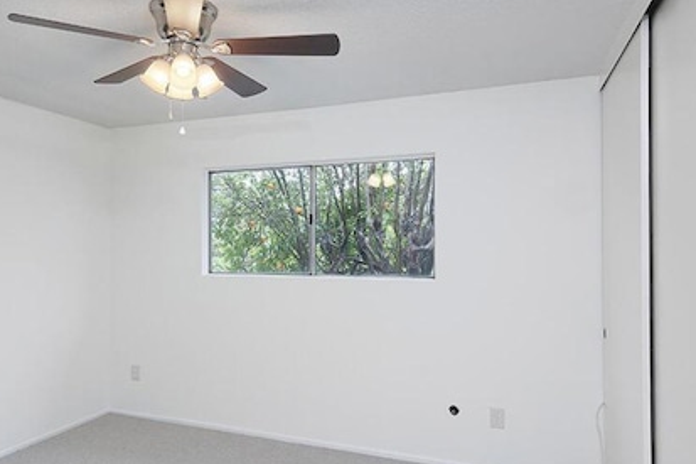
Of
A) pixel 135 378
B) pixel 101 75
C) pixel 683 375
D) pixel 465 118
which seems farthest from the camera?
pixel 135 378

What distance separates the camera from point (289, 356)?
3663mm

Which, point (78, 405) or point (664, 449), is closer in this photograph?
point (664, 449)

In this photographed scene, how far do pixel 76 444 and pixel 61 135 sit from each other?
87.1 inches

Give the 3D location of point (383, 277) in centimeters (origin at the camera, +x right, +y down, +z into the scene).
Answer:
(22, 31, 358)

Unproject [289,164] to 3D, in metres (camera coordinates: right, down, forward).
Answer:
(-0.44, -0.49, 3.76)

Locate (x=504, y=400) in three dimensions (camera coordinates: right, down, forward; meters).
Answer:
(0.92, 1.01, 3.26)

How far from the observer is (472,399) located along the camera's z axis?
3.31m

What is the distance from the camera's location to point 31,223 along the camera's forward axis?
3405 mm

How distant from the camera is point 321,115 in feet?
11.9

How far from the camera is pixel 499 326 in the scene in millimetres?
3273

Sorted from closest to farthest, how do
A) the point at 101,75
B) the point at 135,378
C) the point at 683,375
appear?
the point at 683,375
the point at 101,75
the point at 135,378

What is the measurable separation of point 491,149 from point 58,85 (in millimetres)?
2645

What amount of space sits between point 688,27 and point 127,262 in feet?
12.4

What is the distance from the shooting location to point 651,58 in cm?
219

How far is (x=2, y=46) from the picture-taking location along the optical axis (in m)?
2.36

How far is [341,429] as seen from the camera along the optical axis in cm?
354

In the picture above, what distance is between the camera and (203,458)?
327cm

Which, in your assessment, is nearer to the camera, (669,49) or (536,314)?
(669,49)

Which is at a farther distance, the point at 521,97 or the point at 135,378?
the point at 135,378

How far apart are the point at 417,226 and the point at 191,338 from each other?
1887mm

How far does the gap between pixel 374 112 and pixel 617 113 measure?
1.41m

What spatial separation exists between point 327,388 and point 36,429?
206cm
